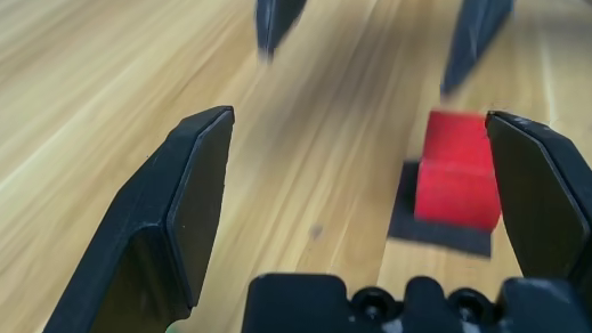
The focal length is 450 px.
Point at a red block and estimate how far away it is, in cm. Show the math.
Pixel: (456, 179)
Edges: (455, 224), (469, 116)
Size in pixels = √((469 − 455)² + (224 − 116)²) = 109 px
Real size ≈ 5.5 cm
Depth = focal length × real size ÷ size in pixels = 450 × 5.5 ÷ 109 = 22.7 cm
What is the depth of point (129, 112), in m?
0.315
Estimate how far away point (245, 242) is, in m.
0.224
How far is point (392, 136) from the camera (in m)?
0.279
